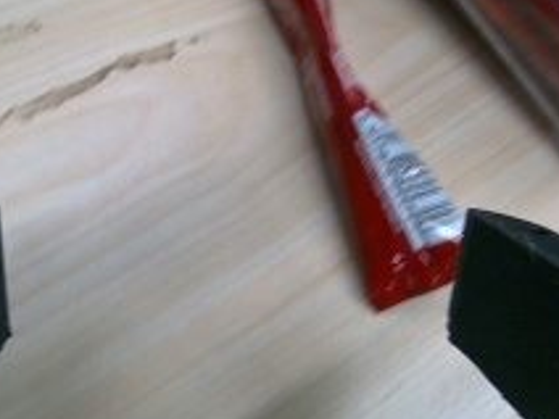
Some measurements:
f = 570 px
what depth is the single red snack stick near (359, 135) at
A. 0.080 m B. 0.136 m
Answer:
B
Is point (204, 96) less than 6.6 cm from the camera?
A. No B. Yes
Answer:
A
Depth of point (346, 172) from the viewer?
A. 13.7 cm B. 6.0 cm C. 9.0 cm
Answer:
A
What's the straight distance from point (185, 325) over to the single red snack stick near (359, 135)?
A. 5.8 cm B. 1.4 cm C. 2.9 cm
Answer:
A
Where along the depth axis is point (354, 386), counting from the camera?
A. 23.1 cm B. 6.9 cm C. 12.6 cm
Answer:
C
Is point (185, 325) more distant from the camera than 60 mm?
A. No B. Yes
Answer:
B
